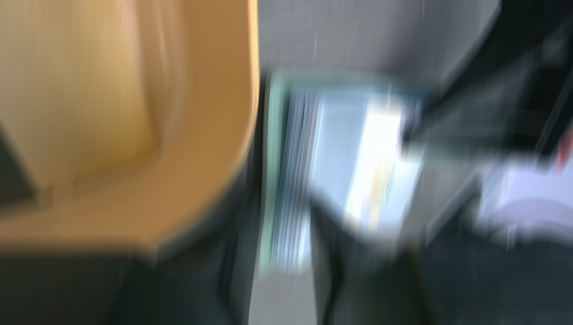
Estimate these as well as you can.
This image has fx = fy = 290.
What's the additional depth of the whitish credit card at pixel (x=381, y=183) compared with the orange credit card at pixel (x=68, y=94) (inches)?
4.1
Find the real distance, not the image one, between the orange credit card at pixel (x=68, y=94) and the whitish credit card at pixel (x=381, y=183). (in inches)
6.4
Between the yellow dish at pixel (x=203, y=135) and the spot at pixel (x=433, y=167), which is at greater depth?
spot at pixel (x=433, y=167)
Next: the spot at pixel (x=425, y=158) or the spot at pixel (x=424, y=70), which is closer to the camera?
spot at pixel (x=425, y=158)
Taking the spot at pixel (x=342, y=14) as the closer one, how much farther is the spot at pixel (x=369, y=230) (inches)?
1.8
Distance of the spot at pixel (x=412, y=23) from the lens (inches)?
7.6
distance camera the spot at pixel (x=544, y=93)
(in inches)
6.5
